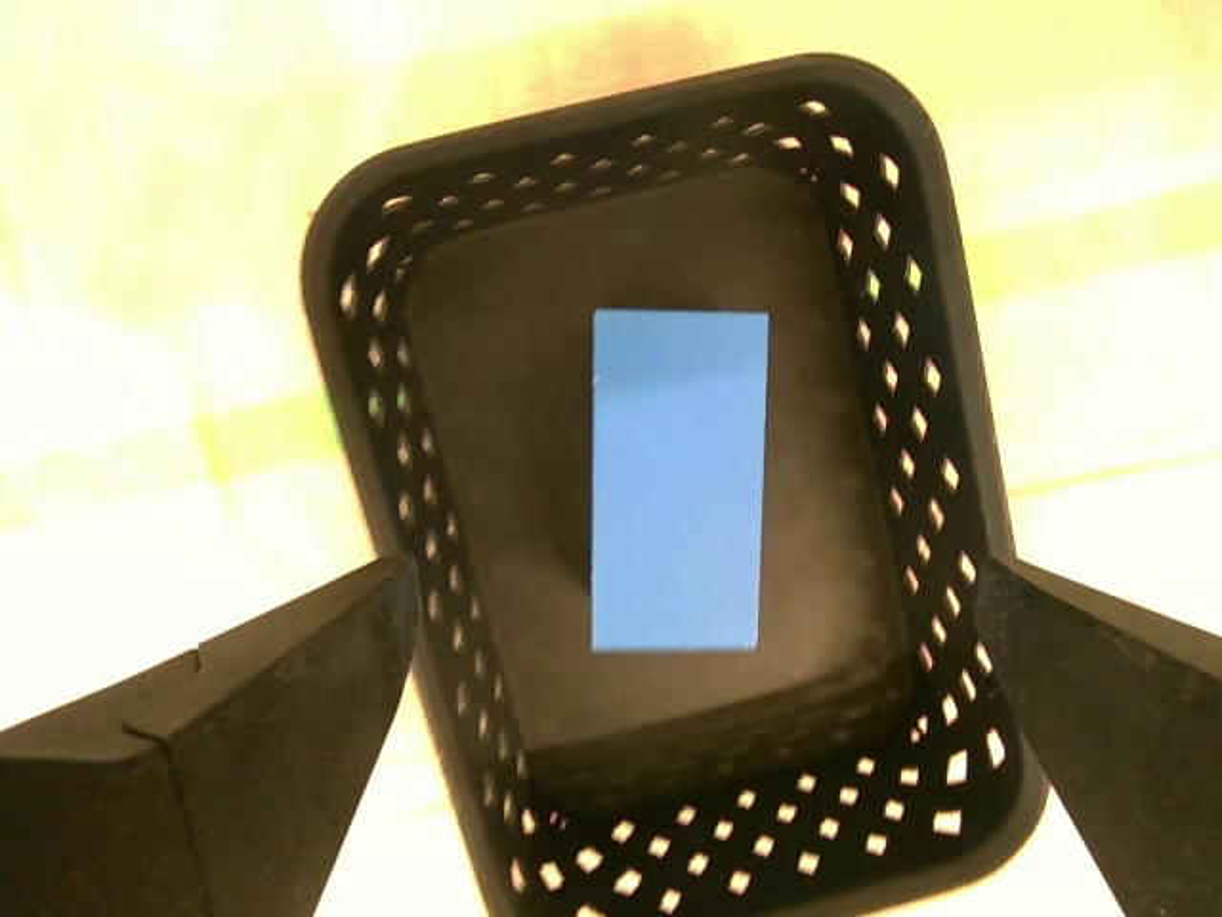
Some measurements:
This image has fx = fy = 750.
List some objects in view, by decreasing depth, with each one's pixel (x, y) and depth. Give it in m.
1. black plastic basket: [930, 803], 0.201 m
2. blue rectangular block: [680, 396], 0.172 m

